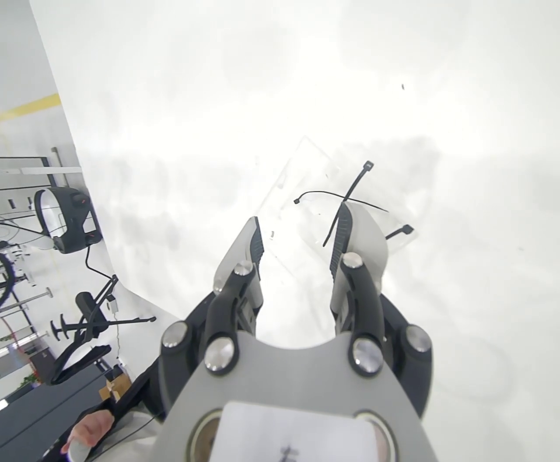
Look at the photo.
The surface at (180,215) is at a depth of 28.6 centimetres.
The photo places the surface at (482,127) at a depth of 11.9 centimetres.
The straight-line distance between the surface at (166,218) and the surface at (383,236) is 32.5 centimetres.
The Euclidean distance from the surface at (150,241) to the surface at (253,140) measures 29.0 centimetres.
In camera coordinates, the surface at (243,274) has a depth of 8.4 centimetres.
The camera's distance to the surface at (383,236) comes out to 9.4 centimetres.
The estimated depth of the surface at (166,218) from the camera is 30.5 centimetres.
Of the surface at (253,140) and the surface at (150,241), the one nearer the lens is the surface at (253,140).
